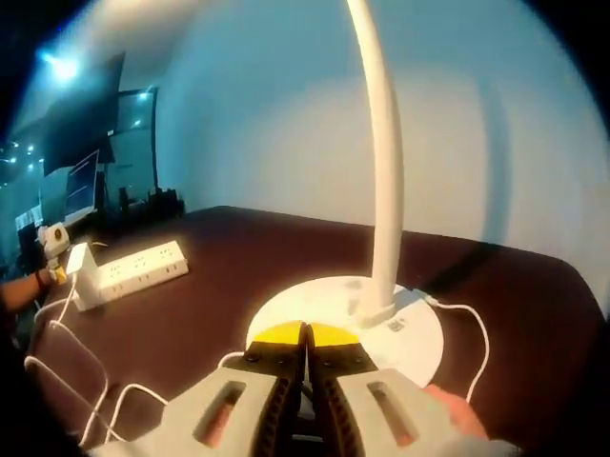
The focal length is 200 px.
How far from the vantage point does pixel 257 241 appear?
36.6 centimetres

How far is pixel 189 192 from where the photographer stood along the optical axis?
117.1 cm

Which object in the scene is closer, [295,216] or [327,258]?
[327,258]

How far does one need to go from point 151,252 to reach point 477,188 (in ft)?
1.77

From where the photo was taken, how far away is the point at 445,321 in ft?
0.42

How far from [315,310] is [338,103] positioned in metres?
0.42

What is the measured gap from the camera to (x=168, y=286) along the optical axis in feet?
0.69

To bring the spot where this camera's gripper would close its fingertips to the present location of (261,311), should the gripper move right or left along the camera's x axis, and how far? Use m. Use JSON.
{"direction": "left", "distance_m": 0.049}

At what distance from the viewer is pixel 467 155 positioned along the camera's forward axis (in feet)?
0.81

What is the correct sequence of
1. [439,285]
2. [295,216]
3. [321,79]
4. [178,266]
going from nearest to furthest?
[439,285] < [178,266] < [321,79] < [295,216]

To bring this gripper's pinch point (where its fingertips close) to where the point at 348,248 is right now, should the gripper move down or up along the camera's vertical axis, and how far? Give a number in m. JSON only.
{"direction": "up", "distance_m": 0.028}

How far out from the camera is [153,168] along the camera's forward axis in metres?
2.00

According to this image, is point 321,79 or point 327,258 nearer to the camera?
point 327,258

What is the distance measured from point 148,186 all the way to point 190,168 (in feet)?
5.54

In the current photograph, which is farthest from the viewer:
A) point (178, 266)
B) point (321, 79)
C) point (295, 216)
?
point (295, 216)

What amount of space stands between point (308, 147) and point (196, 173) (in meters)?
0.83

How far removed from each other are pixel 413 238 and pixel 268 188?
445 mm

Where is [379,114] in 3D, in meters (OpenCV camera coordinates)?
(0.042, -0.067, 0.097)

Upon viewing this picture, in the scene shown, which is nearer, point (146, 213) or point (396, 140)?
point (396, 140)

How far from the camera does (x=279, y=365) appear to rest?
6.5 centimetres

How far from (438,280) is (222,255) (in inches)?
12.23

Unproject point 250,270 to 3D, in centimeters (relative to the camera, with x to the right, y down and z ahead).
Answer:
(-7.4, 5.3, 25.3)

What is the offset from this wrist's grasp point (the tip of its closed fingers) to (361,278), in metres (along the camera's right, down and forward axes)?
(0.044, -0.007, 0.066)

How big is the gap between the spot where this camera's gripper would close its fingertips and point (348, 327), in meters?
0.02

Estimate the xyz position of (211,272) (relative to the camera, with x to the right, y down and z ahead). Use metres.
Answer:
(-0.131, 0.058, 0.250)

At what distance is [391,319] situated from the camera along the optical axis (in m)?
0.13

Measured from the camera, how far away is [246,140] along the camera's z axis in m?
0.62
